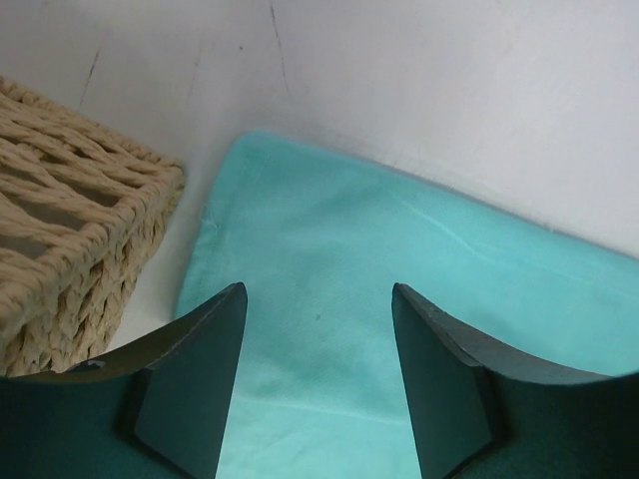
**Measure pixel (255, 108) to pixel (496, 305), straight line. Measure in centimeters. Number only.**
16.2

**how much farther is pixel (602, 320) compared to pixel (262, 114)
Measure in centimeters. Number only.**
5.0

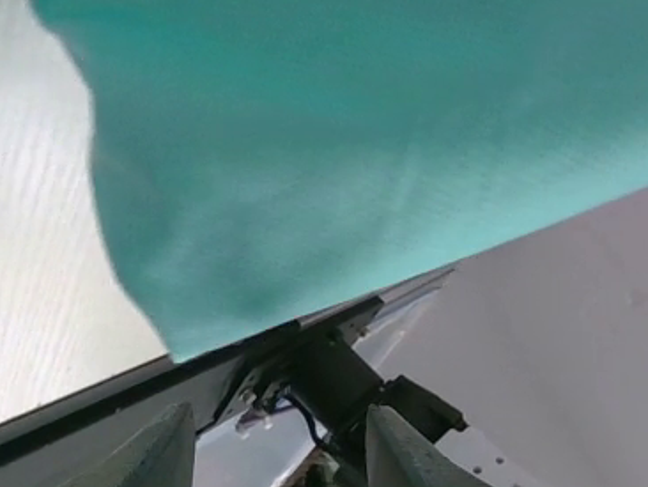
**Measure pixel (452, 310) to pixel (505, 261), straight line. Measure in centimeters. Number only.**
9.2

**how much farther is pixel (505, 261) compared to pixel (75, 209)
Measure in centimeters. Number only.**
56.2

